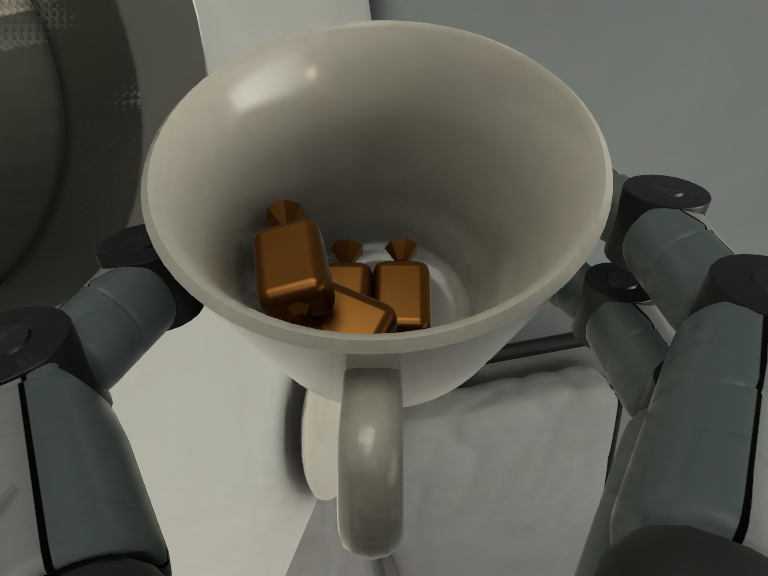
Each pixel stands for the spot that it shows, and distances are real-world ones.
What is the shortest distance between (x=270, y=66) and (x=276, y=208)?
37mm

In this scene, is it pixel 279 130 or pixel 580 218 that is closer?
pixel 580 218

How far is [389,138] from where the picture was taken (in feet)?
0.483

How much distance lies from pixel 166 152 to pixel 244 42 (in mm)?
265

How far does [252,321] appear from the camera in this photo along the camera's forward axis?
0.252ft

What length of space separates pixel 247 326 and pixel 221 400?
10.20 inches

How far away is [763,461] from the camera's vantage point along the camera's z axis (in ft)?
0.153

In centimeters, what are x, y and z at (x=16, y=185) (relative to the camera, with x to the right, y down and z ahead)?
(-14.2, -4.0, 18.4)

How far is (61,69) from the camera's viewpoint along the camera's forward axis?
0.644 ft

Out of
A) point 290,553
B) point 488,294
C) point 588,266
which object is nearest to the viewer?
point 588,266

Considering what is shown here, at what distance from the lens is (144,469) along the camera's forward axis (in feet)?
0.830

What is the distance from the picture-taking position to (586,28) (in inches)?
20.28

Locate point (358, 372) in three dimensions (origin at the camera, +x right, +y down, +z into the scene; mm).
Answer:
(-4, 15, 82)

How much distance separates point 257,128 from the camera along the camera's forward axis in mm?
128

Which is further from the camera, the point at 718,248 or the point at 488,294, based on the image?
the point at 488,294

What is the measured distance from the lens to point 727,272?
0.235 ft

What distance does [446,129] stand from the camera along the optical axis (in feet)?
0.459

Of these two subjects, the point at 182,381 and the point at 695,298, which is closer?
the point at 695,298

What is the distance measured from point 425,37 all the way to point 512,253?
0.062 metres

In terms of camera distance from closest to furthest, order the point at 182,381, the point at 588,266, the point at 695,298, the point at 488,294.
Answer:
the point at 695,298
the point at 588,266
the point at 488,294
the point at 182,381

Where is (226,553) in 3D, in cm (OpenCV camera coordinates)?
(-10.7, 18.0, 32.3)

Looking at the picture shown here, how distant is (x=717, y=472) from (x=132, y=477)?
68 mm

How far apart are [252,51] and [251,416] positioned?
28.1cm
